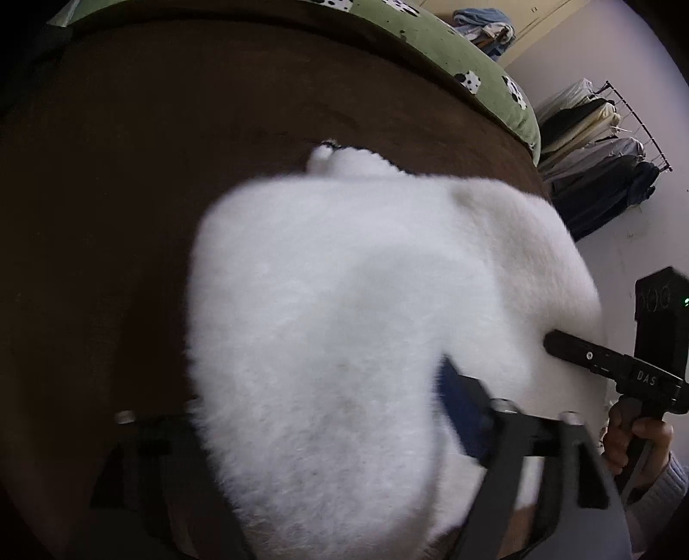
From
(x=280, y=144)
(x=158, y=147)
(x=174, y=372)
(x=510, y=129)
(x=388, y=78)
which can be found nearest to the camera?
(x=174, y=372)

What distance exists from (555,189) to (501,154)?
0.745 metres

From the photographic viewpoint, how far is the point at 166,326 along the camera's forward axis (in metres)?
0.125

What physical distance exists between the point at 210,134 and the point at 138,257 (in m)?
0.127

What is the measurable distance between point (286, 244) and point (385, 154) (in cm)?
21.3

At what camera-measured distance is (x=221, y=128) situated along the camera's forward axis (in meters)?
0.188

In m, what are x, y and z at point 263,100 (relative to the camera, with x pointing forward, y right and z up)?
(0.221, -0.088, 0.195)

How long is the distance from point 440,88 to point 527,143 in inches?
14.72

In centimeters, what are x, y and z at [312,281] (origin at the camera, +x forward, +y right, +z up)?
(11.6, -1.5, 0.1)

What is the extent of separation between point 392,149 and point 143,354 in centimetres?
31.2

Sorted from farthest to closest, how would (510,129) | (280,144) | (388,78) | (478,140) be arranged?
(510,129), (478,140), (388,78), (280,144)

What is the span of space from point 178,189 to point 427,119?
0.392m

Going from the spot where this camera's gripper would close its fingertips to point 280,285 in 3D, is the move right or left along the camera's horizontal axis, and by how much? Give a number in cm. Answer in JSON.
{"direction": "left", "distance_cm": 2.8}

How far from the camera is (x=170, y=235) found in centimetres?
14.1

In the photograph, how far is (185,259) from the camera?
143 millimetres

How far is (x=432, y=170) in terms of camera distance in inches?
12.08

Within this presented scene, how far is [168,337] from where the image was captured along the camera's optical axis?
0.124m

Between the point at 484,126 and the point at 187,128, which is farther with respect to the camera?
the point at 484,126

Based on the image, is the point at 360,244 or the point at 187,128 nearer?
the point at 360,244

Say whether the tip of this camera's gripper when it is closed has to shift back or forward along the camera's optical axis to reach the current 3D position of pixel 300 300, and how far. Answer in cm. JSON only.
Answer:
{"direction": "back", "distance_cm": 1.9}

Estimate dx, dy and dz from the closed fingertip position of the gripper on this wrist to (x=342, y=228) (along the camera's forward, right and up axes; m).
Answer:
(0.001, -0.002, 0.063)

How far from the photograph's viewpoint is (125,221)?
0.125m

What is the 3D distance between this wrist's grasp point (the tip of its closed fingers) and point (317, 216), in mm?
70

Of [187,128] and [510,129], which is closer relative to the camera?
[187,128]

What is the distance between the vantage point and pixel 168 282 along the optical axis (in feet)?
0.437

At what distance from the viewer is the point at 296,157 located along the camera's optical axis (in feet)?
0.700

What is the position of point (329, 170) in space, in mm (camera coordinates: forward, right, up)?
(195, -14, 89)
